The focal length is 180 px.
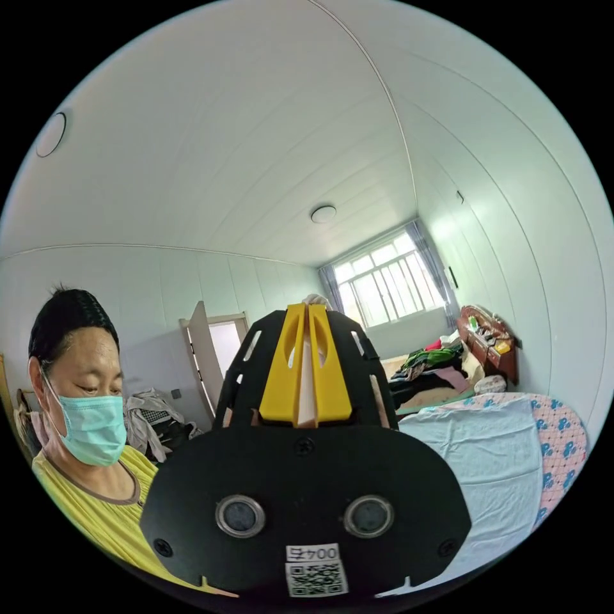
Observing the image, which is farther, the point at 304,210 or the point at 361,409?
the point at 304,210

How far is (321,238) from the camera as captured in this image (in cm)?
357.4

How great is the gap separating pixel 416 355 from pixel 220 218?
3.591 meters

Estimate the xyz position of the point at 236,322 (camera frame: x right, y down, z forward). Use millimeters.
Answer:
(-1193, 195, 2859)

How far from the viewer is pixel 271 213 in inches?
95.02

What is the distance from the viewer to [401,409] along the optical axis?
1.960 metres

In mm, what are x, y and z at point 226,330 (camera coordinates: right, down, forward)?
(-1319, 315, 2740)

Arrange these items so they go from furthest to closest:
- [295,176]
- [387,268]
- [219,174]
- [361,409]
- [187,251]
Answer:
[387,268]
[187,251]
[295,176]
[219,174]
[361,409]

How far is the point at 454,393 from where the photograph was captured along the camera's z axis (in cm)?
157.5

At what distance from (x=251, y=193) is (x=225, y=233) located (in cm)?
81.9

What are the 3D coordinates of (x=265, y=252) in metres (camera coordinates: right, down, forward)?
(-0.848, -1.164, 3.420)

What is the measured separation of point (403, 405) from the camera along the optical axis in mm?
2001

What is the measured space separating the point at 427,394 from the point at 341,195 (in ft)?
10.265

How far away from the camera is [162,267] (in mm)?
2054

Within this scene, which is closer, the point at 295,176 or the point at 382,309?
the point at 295,176

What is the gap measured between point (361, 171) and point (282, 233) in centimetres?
167.4

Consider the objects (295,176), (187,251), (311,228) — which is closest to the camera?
(295,176)

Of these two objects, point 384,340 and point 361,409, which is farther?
point 384,340

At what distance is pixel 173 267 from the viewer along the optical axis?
218.1 cm

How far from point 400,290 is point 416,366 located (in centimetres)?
233.9

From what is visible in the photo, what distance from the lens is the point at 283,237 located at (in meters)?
3.141

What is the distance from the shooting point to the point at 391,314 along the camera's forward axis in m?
4.212

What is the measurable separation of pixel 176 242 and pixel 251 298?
5.237 ft
